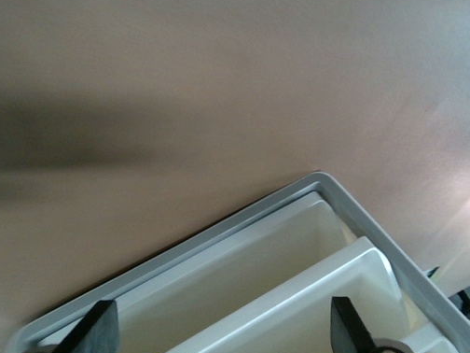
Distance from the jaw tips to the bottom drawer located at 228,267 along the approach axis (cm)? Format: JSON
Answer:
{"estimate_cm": 13.1}
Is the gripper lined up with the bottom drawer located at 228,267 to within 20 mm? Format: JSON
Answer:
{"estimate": false}
